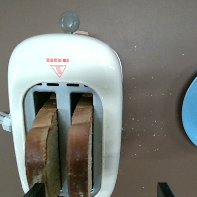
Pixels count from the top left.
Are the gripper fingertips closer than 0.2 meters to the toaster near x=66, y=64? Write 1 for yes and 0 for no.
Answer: 1
